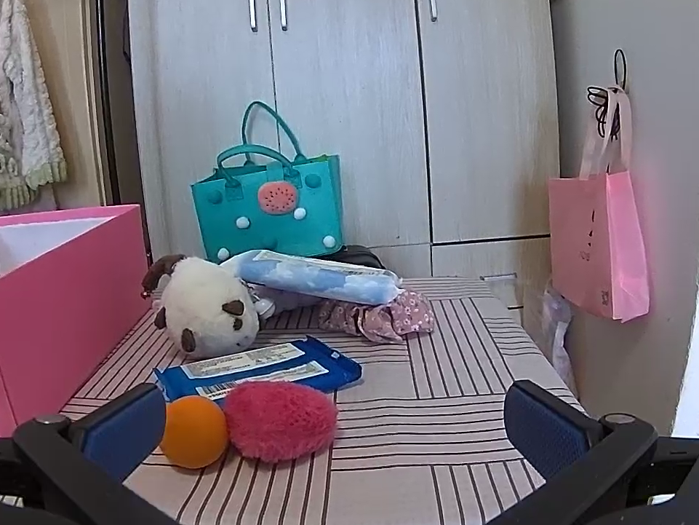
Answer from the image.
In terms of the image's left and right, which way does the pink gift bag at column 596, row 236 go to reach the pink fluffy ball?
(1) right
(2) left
2
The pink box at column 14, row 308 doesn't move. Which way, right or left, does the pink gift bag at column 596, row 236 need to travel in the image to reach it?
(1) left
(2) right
1
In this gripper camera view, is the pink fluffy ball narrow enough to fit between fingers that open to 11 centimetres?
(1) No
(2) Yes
2
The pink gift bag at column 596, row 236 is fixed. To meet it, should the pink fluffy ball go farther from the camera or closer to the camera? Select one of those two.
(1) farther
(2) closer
1
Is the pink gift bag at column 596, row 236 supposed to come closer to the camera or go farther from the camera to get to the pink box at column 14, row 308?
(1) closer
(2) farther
1
